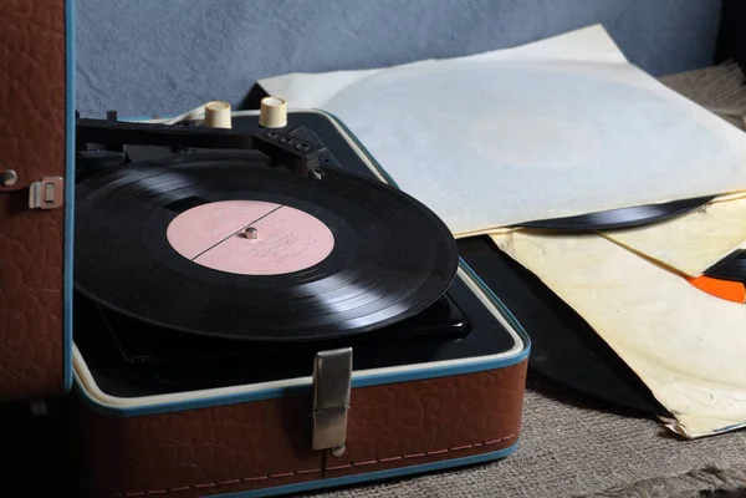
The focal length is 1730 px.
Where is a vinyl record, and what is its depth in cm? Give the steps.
Position in the image: (257, 250)
Opposite edges: (78, 235), (455, 265)
Size in pixels = sqrt((455 - 78)^2 + (265 - 235)^2) = 378 px
Real size ≈ 22.6 cm
Distance from the camera = focal length * real size / size in pixels = 1730 * 22.6 / 378 = 103.4 cm
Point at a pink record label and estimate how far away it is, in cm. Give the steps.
Position in the image: (250, 238)
Opposite edges: (167, 232), (333, 243)
Size in pixels = sqrt((333 - 167)^2 + (243 - 232)^2) = 166 px
Real size ≈ 10.2 cm
Distance from the camera = focal length * real size / size in pixels = 1730 * 10.2 / 166 = 106.3 cm
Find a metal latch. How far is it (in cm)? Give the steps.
Position in the image: (331, 399)
Opposite edges: (332, 453), (335, 350)
Size in pixels = sqrt((335 - 332)^2 + (453 - 350)^2) = 103 px
Real size ≈ 5.6 cm
Distance from the camera = focal length * real size / size in pixels = 1730 * 5.6 / 103 = 94.1 cm
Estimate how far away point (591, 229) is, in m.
1.246
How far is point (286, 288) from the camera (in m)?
0.993
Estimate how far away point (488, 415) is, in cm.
100.1
